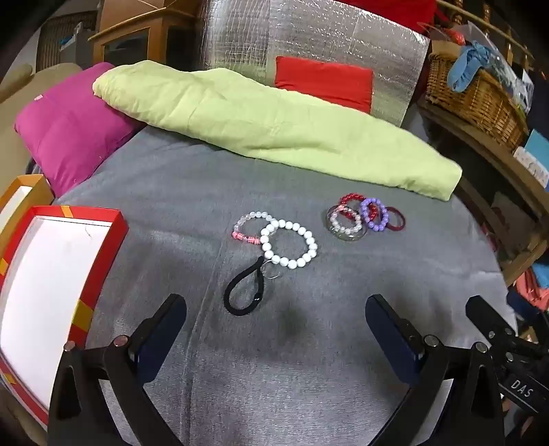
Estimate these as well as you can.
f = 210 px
> For this image, is the camera closer to point (x=130, y=240) or not, when compared with point (x=257, y=205)?
yes
> What is the Euclidean distance between point (x=147, y=283) and point (x=248, y=371), in cm?
approximately 12.8 cm
> What's the depth to point (x=121, y=252), in cm?
approximately 19.8 cm
> Work out how far point (x=248, y=371) is from the camera's viewpoint. Use cm.
approximately 14.5 cm
> Quick one: point (x=165, y=386) or point (x=147, y=283), which is farther out from the camera?
point (x=147, y=283)
